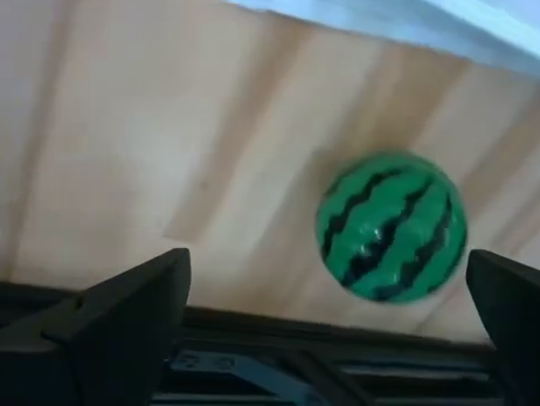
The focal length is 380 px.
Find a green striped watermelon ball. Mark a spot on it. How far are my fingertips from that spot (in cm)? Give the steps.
Where the fingertips would meet: at (331, 265), depth ≈ 11.0 cm
Green striped watermelon ball: at (392, 228), depth ≈ 14.5 cm
Forward = object depth − fingertip depth = 14.5 − 11.0 = 3.5 cm
Right of the fingertips ≈ 2.6 cm
Down from the fingertips ≈ -0.8 cm
Total distance = √(forward² + right² + down²) = √(3.5² + 2.6² + (-0.8)²) = 4.4 cm
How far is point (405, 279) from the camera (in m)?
0.152
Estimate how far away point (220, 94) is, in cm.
14.5
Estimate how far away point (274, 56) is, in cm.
14.1
